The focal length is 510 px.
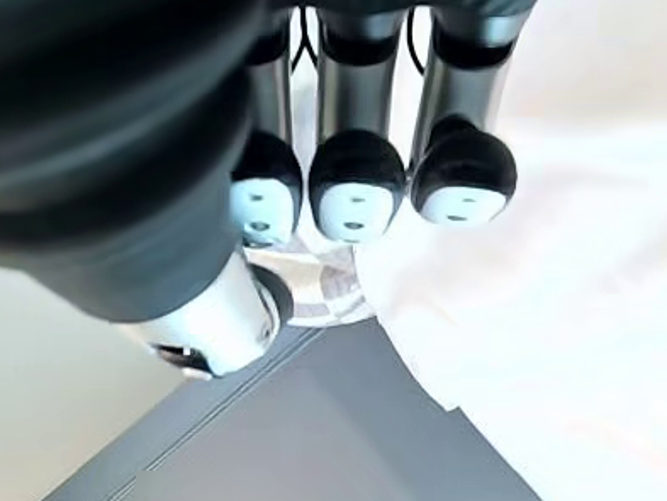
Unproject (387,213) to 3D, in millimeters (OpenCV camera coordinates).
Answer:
(11, -8, 109)

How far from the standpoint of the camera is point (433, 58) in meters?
0.110

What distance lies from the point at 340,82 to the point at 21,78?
73mm

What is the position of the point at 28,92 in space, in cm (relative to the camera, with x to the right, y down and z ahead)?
(-2.7, -1.4, 4.5)

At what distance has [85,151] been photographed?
0.168 feet

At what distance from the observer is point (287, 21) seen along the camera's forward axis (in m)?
0.097

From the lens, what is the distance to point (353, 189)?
10.5 centimetres

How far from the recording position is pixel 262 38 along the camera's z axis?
0.296 feet

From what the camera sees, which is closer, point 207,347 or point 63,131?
point 63,131

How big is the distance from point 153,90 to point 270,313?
74mm

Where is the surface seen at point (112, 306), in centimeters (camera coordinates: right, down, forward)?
(-3.3, 0.8, 7.4)

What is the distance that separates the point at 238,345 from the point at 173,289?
34mm

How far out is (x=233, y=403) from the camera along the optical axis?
3.297ft

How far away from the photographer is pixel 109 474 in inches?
37.35

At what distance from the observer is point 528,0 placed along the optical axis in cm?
7.8

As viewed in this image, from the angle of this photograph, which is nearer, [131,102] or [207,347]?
[131,102]

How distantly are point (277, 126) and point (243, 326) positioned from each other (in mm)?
41

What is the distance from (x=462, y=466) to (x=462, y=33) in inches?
40.14

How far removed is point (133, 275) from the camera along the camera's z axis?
67mm
